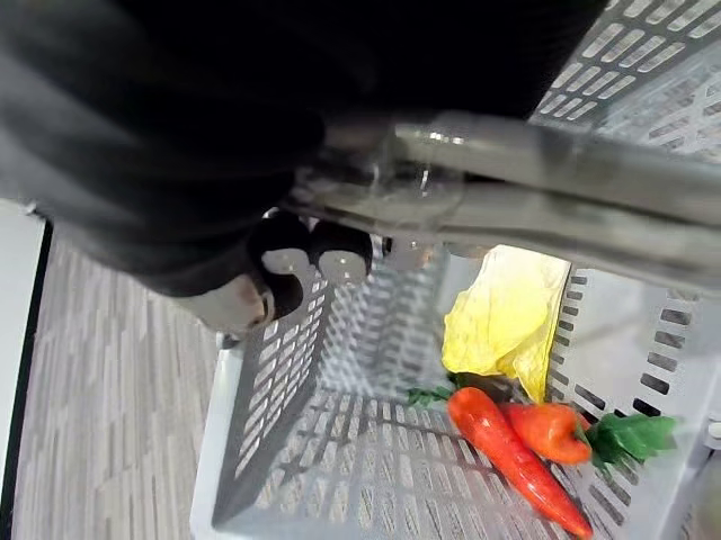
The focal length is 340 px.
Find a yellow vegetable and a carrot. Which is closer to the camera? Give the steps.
Yellow vegetable: at (477, 348), depth: about 31.3 cm
Carrot: at (477, 416), depth: about 28.4 cm
Compare the depths: 28.4 < 31.3
Closer to the camera: carrot
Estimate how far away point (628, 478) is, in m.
0.21
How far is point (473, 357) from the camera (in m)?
0.32
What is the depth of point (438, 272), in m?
0.33
